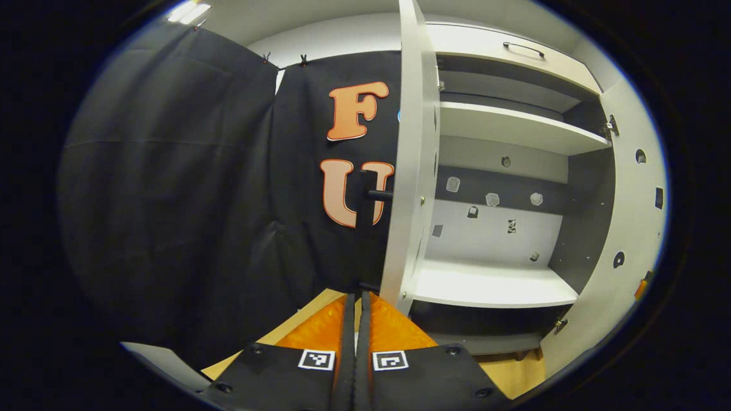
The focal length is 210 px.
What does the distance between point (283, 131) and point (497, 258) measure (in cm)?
83.7

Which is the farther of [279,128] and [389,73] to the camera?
[279,128]

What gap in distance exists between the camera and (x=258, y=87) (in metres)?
0.659

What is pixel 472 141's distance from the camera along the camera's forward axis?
0.279m

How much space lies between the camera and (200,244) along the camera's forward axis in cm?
56.4

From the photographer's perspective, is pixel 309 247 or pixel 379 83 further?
pixel 309 247

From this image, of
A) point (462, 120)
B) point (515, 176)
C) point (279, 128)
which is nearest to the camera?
point (462, 120)

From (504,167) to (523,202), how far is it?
77mm

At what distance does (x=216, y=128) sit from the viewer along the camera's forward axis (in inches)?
22.26

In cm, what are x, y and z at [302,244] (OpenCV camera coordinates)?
(-25.4, 18.3, 79.0)

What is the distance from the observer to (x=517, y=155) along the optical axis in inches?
10.00

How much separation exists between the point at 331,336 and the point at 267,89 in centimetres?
100.6

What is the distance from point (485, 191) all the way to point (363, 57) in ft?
2.133

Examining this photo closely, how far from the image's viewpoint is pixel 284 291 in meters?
0.870

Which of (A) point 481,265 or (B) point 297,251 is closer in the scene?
(A) point 481,265

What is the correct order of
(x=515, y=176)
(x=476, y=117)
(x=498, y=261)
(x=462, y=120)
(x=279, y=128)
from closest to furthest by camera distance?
(x=476, y=117), (x=462, y=120), (x=515, y=176), (x=498, y=261), (x=279, y=128)

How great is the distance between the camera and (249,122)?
0.680 m

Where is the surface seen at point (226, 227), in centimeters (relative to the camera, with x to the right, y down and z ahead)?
(-54.4, 10.1, 66.3)

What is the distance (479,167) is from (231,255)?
2.892 feet

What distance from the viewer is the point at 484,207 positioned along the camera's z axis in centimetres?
30.1

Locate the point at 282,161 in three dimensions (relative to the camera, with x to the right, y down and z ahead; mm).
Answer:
(-324, -197, 736)

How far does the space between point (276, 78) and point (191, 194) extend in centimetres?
70.0

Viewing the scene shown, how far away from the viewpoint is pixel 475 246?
1.069 feet
